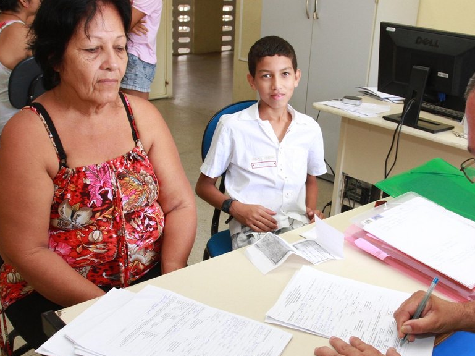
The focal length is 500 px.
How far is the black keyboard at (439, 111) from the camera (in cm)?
266.6
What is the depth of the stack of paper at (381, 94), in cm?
299.6
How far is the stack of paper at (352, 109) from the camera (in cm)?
269.9
